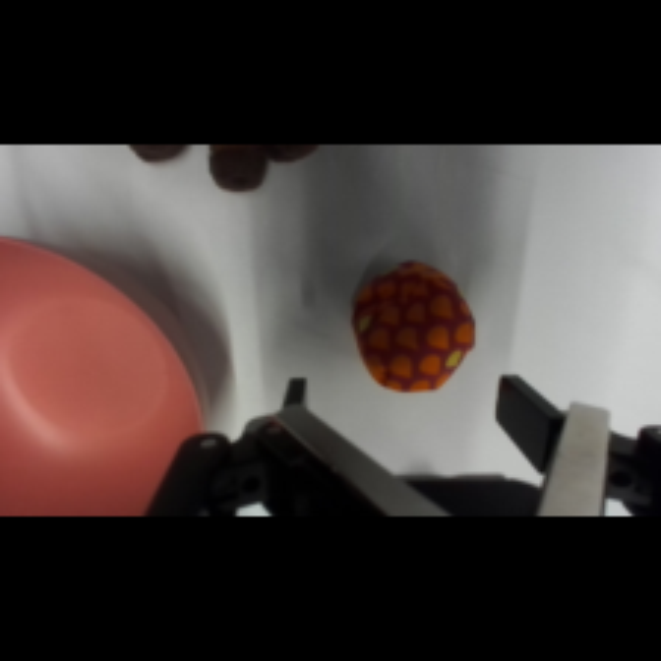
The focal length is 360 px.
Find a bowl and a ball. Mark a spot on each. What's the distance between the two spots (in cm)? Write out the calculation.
Bowl: at (81, 399), depth ≈ 22.2 cm
Ball: at (414, 326), depth ≈ 16.4 cm
Gap in the image plane ≈ 19.9 cm
Depth gap = 22.2 - 16.4 = 5.8 cm
Distance = √(gap in the image plane² + depth gap²) = √(19.9² + 5.8²) = 20.7 cm
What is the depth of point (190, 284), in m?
0.204
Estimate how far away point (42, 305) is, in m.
0.203
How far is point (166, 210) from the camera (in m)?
0.192
